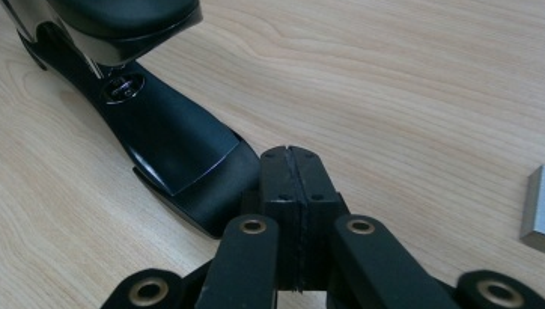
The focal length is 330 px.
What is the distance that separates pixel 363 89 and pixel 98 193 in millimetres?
160

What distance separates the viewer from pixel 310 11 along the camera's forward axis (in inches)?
9.85

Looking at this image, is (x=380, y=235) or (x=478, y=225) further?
(x=478, y=225)

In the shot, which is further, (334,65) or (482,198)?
(334,65)

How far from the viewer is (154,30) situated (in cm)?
8.7

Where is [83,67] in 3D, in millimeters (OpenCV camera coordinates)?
(-117, -54, 197)

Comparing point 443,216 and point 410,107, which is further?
point 410,107

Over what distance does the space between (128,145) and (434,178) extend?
0.15 metres

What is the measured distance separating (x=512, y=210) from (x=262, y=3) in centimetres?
21.7

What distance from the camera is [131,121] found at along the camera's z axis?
17.5 centimetres

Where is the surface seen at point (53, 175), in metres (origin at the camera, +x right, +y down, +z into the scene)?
(-0.121, 0.012, 0.176)

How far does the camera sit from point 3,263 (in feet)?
0.49

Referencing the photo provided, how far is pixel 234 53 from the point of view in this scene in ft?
0.74

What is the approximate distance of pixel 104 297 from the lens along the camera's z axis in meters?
0.14

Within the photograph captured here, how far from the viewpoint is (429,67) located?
20.6cm

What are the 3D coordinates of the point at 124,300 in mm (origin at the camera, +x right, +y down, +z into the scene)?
(-24, 24, 52)

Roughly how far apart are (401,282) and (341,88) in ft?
0.52

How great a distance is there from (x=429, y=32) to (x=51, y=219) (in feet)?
0.84

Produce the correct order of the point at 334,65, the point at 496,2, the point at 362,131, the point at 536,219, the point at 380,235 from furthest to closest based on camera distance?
the point at 496,2
the point at 334,65
the point at 362,131
the point at 536,219
the point at 380,235

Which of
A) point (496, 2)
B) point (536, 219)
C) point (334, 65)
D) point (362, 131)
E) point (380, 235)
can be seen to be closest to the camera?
point (380, 235)

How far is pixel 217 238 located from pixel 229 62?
12.5 cm

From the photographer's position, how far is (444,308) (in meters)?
0.05

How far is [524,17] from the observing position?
22.9 centimetres
